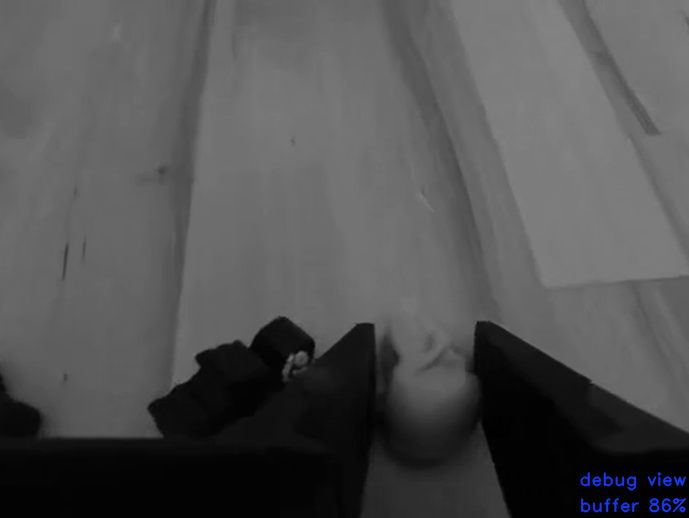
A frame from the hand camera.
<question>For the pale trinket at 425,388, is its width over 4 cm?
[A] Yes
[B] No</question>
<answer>[B] No</answer>
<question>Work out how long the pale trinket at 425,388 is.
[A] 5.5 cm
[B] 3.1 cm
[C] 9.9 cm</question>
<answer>[B] 3.1 cm</answer>
